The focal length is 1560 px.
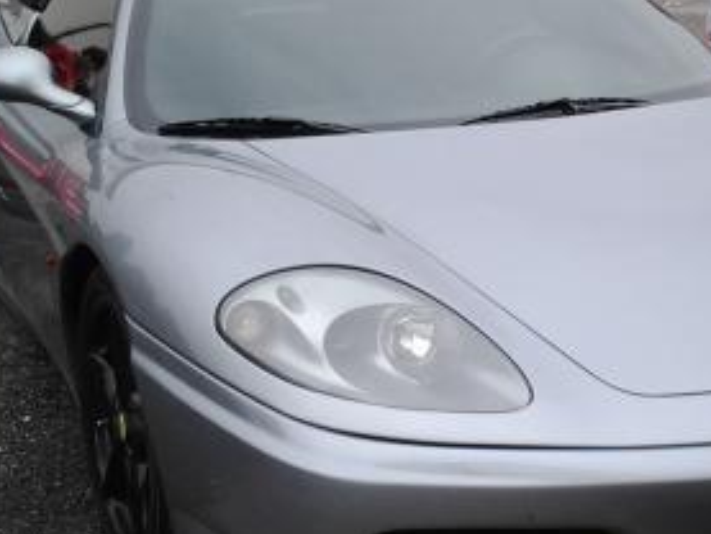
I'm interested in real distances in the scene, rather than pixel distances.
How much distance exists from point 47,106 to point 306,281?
1222mm

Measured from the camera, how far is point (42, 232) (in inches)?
154

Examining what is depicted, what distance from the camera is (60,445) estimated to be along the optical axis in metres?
4.18

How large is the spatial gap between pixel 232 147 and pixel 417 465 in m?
1.12

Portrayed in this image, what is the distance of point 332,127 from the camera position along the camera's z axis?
355 centimetres

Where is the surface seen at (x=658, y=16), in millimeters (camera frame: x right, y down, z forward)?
(834, -689, 4233)

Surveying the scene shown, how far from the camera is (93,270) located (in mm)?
3443

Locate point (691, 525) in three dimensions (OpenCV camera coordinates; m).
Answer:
(0.54, 0.42, 2.52)

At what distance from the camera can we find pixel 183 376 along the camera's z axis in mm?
2862

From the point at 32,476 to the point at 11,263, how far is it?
0.67m

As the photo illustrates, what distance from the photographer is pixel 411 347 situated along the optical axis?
8.99 feet

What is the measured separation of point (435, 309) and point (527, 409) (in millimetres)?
282

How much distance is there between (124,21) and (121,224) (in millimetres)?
864

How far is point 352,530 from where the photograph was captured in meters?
2.58

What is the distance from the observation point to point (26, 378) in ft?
15.5

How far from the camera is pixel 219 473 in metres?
2.76

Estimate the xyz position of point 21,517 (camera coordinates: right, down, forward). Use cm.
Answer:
(-77, 57, 375)

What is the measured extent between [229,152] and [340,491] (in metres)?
1.07
